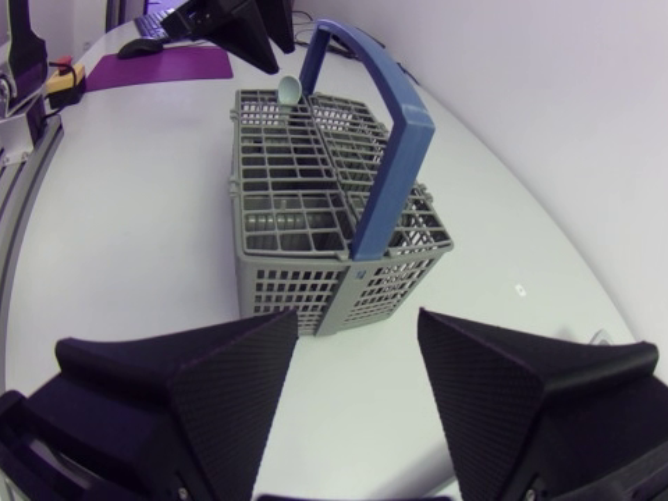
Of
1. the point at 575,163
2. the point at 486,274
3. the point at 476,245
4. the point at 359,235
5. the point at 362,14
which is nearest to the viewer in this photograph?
the point at 359,235

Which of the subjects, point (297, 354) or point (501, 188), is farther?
point (501, 188)

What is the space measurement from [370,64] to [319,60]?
15.1 centimetres

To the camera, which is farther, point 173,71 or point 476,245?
point 173,71

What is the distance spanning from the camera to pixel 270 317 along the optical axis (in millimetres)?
98

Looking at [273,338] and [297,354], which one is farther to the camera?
[297,354]

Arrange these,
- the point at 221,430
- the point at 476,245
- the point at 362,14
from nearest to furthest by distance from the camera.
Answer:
1. the point at 221,430
2. the point at 476,245
3. the point at 362,14

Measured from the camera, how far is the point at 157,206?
1.041 ft

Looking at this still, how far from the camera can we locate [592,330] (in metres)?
0.368

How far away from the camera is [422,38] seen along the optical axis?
0.786m

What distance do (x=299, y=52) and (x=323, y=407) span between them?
0.879m

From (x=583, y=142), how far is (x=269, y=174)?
611mm

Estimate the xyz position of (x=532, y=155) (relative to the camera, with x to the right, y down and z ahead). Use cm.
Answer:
(43.5, -20.9, 57.8)

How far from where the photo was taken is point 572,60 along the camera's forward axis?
417 millimetres

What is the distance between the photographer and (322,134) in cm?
26.1

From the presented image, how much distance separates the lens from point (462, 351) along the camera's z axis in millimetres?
79

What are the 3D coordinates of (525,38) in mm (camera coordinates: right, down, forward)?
(424, -480, 498)

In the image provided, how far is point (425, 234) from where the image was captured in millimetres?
216

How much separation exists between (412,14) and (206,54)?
65.5 cm

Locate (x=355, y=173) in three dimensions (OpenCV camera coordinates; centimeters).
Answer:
(1.6, -5.8, 23.4)

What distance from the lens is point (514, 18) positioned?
1.645 feet

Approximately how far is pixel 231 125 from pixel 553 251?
589 mm

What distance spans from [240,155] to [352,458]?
24.9 cm
